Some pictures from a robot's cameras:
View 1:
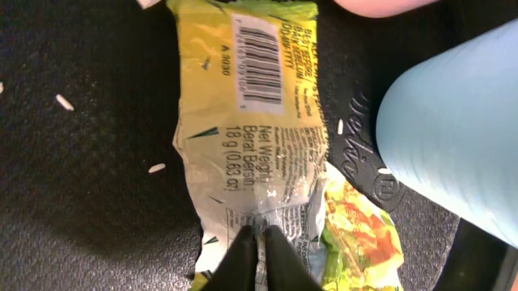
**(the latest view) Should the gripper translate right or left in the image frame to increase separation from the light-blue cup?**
left

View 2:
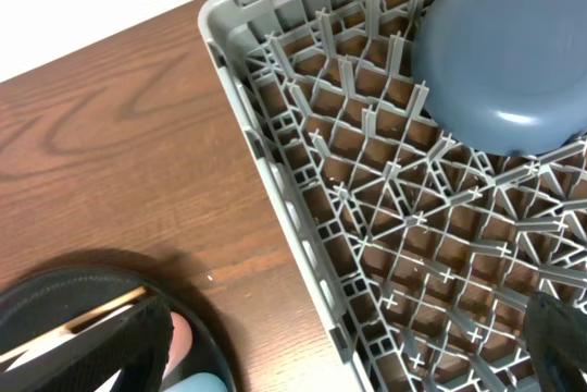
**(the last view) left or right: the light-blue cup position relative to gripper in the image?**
right

